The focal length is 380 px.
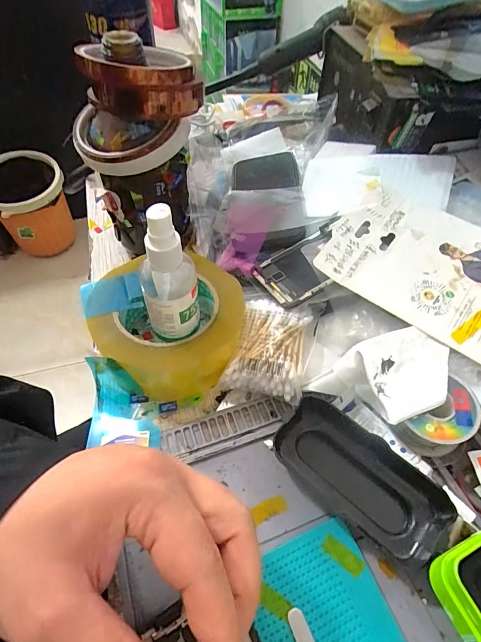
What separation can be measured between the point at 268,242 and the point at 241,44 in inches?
71.11

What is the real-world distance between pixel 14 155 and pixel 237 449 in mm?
1494

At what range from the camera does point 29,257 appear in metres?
1.38

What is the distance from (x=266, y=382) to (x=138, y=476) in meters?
0.15

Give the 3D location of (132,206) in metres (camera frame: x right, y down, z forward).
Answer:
(-0.096, -0.103, 0.337)

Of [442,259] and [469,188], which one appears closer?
[442,259]

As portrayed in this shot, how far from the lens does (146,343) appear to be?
27.4 centimetres

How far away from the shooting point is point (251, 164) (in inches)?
18.09

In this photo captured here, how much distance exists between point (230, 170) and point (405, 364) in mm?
302

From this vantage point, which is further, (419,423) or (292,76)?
(292,76)

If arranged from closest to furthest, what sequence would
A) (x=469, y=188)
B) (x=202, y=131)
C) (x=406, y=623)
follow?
1. (x=406, y=623)
2. (x=469, y=188)
3. (x=202, y=131)

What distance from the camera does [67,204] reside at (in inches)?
48.72

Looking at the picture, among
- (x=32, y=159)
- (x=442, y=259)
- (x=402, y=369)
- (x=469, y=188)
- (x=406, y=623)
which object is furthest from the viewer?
(x=32, y=159)

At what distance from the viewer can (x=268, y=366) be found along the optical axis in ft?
0.93

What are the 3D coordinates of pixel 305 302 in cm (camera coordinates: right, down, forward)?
(5.4, -1.5, 31.2)

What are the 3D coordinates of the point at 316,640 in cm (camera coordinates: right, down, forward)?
(4.1, 17.3, 20.4)

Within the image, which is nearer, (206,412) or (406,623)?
(406,623)

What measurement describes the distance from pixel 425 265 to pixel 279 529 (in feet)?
0.74

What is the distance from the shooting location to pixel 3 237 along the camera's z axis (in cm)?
130.9

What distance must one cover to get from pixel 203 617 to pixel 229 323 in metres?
0.18

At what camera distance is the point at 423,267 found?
30.4cm

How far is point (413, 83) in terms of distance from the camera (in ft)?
1.12

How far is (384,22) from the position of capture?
41.1 cm
